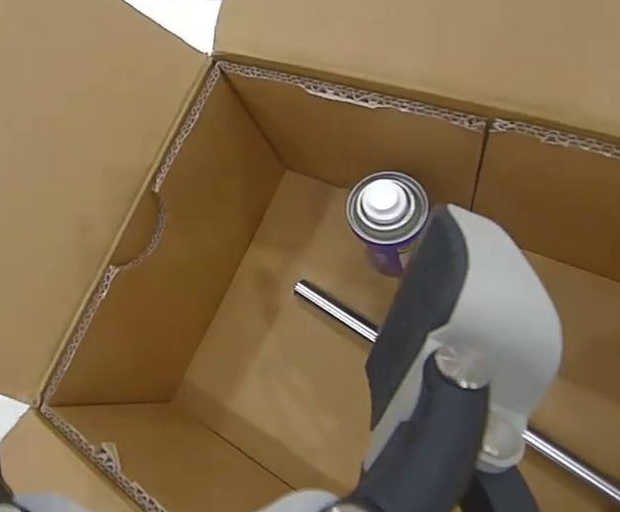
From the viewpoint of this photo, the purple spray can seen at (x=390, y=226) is 277 mm away.
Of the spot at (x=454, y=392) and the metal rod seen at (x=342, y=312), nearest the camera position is the spot at (x=454, y=392).
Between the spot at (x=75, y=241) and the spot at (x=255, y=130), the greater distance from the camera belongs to the spot at (x=255, y=130).
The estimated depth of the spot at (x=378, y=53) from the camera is 229 mm.
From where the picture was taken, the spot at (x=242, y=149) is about 334 mm away.
